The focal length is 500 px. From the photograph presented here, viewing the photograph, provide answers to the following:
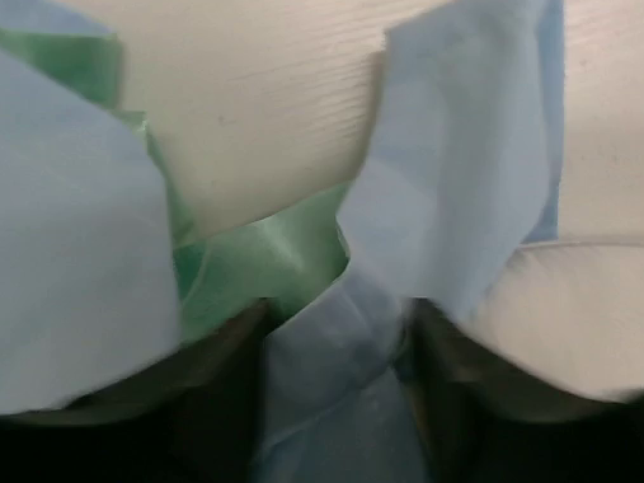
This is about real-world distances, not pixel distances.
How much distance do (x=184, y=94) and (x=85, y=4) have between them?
60 millimetres

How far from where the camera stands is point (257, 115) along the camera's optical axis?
0.856 ft

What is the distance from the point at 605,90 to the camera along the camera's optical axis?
0.247 m

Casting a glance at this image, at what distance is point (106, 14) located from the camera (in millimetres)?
251

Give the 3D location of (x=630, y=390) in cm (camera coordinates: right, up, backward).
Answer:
(18.0, -8.7, -27.4)

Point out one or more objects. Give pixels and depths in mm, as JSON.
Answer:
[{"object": "pillowcase", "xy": [456, 172], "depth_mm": 163}]

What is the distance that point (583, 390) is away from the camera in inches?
10.78

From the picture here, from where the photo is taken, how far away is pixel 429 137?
0.551 ft

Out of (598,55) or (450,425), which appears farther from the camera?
(598,55)

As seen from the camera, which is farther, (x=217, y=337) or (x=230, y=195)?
(x=230, y=195)

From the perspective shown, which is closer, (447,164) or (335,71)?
(447,164)

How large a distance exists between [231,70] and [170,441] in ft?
0.722

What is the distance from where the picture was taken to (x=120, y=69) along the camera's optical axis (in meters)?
0.258

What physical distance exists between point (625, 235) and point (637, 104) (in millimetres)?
69

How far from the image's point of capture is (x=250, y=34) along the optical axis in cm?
25.4

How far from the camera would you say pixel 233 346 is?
0.349 feet

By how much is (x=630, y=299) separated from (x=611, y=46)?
5.35 inches

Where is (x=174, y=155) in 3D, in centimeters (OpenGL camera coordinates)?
(-7.6, 4.5, -26.6)
